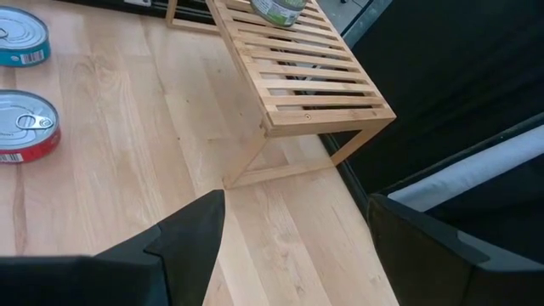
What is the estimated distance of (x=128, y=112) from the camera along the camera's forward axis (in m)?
0.42

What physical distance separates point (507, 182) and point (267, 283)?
3.411 feet

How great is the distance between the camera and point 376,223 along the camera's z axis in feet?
0.32

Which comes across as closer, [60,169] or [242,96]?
[60,169]

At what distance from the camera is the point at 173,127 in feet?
1.46

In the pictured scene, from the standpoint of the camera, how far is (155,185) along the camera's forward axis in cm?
37.9

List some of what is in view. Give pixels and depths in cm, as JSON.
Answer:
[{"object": "shelf", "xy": [314, 76], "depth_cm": 40.8}]

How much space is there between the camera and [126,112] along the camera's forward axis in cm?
41.9

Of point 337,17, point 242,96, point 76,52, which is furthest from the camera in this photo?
point 337,17

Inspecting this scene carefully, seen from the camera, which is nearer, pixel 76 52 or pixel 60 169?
pixel 60 169

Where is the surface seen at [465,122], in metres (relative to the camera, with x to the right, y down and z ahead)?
(0.782, -0.129, 1.114)

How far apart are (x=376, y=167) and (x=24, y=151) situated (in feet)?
4.73

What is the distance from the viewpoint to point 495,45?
98.5cm

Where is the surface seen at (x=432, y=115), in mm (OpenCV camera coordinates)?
(696, -173, 1204)

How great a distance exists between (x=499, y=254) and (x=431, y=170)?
4.489 feet

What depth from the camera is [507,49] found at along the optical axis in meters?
0.96

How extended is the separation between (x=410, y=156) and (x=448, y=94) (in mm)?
325

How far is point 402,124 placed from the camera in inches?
51.77
